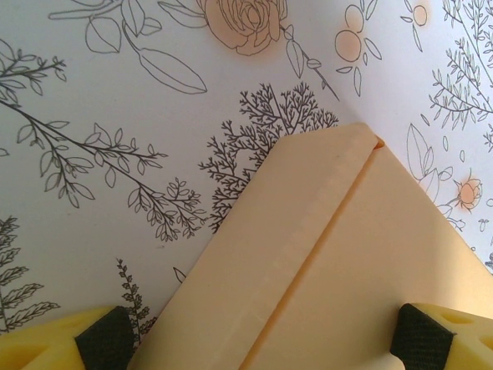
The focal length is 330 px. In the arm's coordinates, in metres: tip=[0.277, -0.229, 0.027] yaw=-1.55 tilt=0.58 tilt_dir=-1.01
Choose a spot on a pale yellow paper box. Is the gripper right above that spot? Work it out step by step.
Pale yellow paper box: at (282, 313)
Where the gripper would land: (261, 319)
Gap right in the image ≈ -0.005 m (measured parallel to the ground, though from here the point appears right of the landing spot)
Gap up in the image ≈ 0.012 m
Image right, in the arm's axes = (cos(yaw), sin(yaw)) = (cos(-1.55), sin(-1.55)) = (0.021, -1.000)
Image up, in the arm's axes = (-sin(yaw), cos(yaw)) = (1.000, 0.021)
Move = gap right × image right + gap up × image up = -0.005 × (0.021, -1.000) + 0.012 × (1.000, 0.021) = (0.012, 0.005) m
Goal = tip + move = (0.277, -0.229) + (0.012, 0.005) = (0.289, -0.224) m
Length of the move = √(0.012² + 0.005²) = 0.013 m
Lined up (within 0.02 m)? 0.013 < 0.02, so yes
